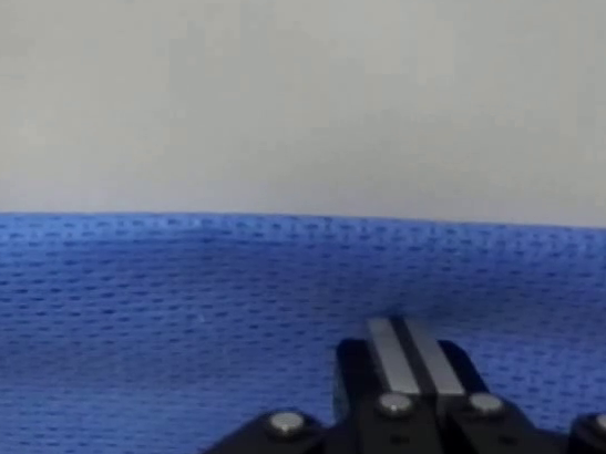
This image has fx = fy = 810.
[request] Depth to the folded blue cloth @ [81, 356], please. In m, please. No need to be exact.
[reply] The distance between the lens and the folded blue cloth @ [81, 356] is 0.17m.
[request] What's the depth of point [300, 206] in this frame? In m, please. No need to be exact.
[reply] Point [300, 206] is at a depth of 0.18m.
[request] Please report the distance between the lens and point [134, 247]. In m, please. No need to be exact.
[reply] From the look of it, point [134, 247] is 0.16m from the camera.
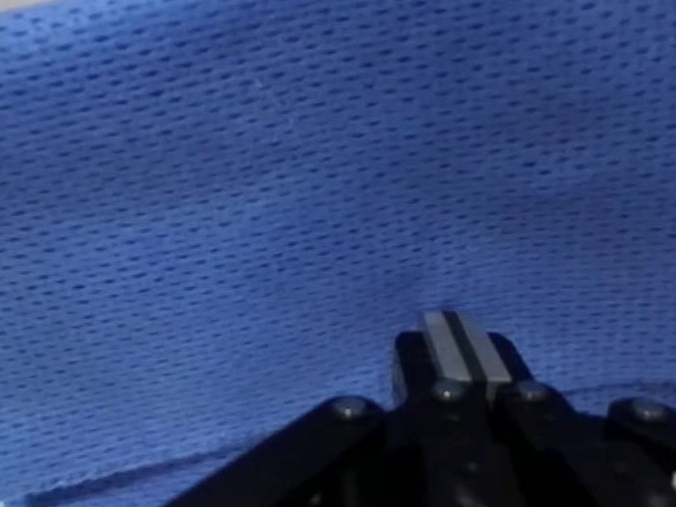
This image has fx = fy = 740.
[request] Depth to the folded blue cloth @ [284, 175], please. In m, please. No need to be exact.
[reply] The distance between the lens and the folded blue cloth @ [284, 175] is 0.15m.
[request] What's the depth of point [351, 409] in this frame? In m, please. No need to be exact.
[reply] Point [351, 409] is at a depth of 0.12m.
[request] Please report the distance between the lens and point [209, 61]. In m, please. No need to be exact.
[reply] From the look of it, point [209, 61] is 0.14m from the camera.
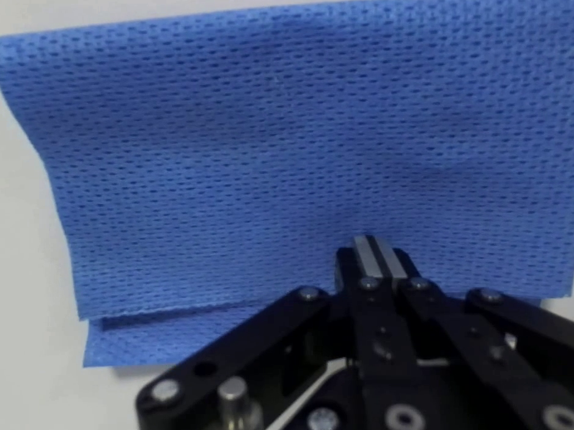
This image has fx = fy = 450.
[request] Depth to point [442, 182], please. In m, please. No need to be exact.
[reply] The distance between the lens and point [442, 182] is 0.16m.
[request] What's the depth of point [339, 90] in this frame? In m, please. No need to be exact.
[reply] Point [339, 90] is at a depth of 0.15m.
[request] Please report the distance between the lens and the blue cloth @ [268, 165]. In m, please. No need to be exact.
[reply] From the look of it, the blue cloth @ [268, 165] is 0.16m from the camera.
